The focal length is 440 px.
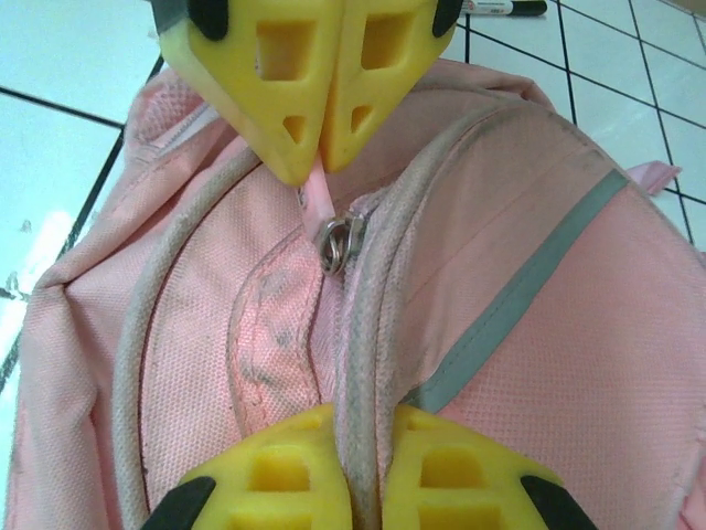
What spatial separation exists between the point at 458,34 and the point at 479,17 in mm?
40

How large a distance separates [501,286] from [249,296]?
7.9cm

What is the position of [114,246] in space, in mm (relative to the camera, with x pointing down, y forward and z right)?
(-7, 123, -68)

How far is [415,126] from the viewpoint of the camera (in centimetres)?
14.5

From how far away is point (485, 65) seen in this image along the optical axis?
1.143ft

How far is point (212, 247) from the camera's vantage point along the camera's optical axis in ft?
0.344

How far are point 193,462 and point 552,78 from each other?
0.400m

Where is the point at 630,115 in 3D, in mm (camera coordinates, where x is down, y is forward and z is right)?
(-137, 385, 248)

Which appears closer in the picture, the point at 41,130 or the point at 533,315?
the point at 533,315

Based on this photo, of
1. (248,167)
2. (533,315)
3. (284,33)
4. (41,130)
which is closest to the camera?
(284,33)

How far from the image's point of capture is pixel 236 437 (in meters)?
0.093

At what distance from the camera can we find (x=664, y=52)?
0.453 metres

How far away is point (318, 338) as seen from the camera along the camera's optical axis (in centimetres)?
9.7

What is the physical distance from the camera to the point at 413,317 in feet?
0.371

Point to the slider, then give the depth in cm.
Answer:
(340, 239), 8.9 cm

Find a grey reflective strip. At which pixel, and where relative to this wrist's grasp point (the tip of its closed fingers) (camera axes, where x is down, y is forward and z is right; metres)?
[519,298], offset (-0.025, 0.047, 0.051)

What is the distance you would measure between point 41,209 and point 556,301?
22.4 centimetres

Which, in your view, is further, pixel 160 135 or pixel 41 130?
pixel 41 130

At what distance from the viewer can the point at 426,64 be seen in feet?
0.299
